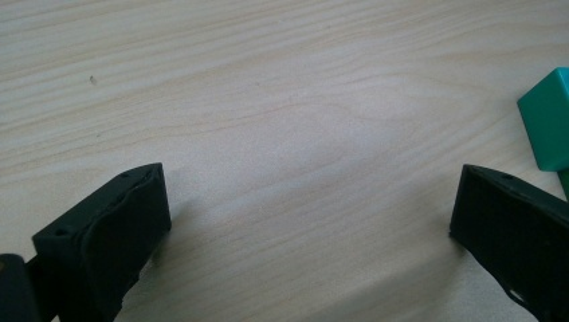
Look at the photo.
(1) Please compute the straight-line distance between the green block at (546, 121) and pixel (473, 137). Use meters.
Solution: Around 0.024 meters
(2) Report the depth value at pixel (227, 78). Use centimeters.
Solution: Around 12.4 centimeters
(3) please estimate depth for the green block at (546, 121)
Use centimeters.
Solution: Around 10.3 centimeters
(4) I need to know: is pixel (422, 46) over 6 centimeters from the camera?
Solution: Yep
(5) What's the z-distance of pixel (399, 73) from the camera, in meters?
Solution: Around 0.125 meters
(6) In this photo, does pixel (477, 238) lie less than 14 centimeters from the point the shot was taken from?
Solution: Yep
